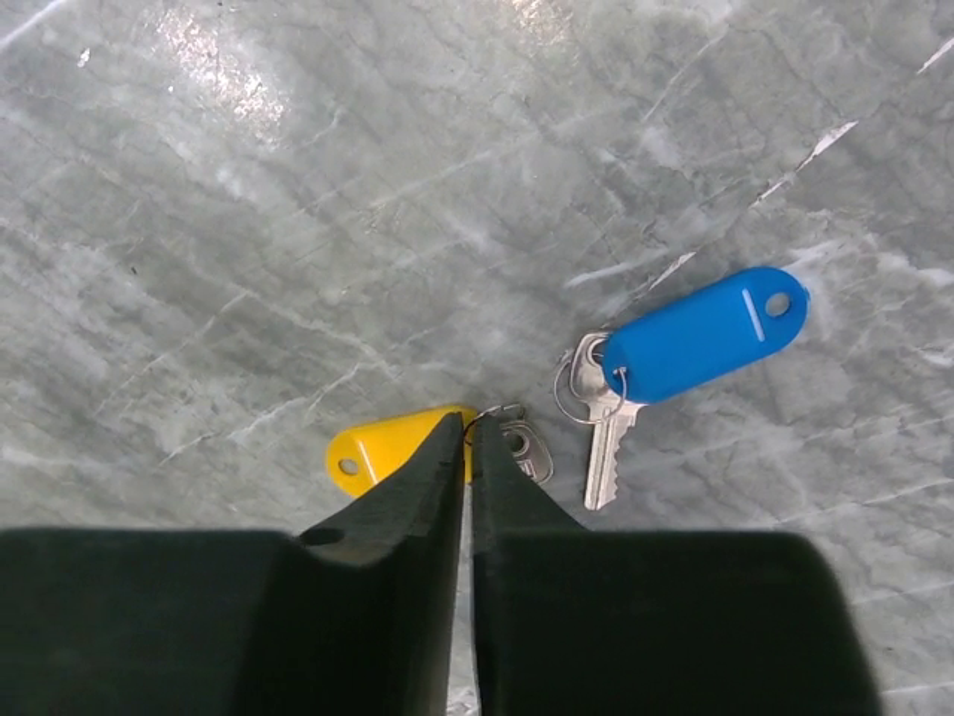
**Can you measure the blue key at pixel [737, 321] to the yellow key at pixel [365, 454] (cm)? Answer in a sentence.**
In the real scene, the blue key at pixel [737, 321] and the yellow key at pixel [365, 454] are separated by 9.9 cm, point to point.

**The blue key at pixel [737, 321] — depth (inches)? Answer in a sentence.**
From the viewpoint of this photo, the blue key at pixel [737, 321] is 5.3 in away.

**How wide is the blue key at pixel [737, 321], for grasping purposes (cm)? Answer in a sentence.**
The blue key at pixel [737, 321] has a width of 2.1 cm.

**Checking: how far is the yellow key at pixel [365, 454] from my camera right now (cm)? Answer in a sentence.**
The camera is separated from the yellow key at pixel [365, 454] by 15.8 cm.

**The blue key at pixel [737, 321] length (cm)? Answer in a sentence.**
Along its longest axis, the blue key at pixel [737, 321] measures 5.0 cm.

